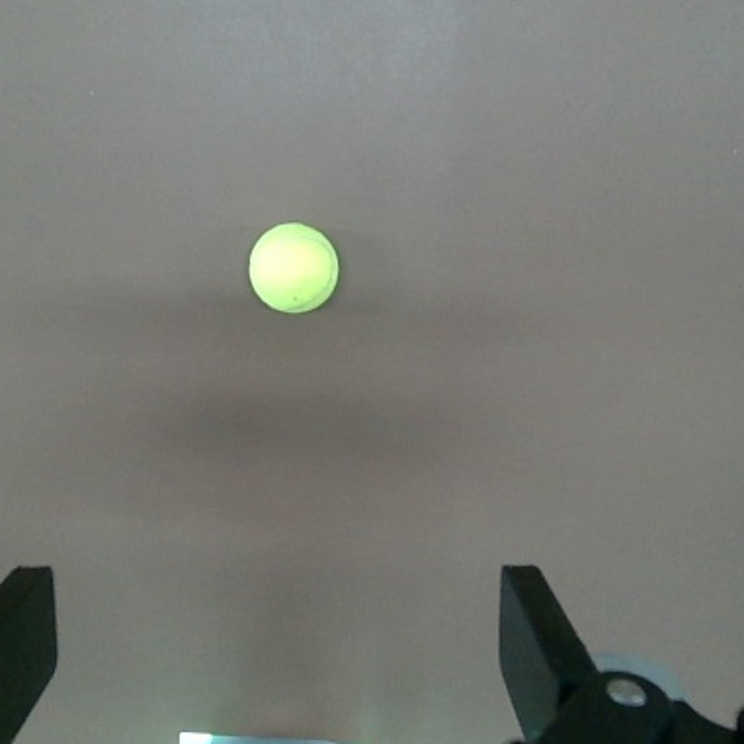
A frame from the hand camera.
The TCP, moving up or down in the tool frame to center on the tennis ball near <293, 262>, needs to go 52 mm up.
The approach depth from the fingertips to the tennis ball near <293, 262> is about 383 mm.
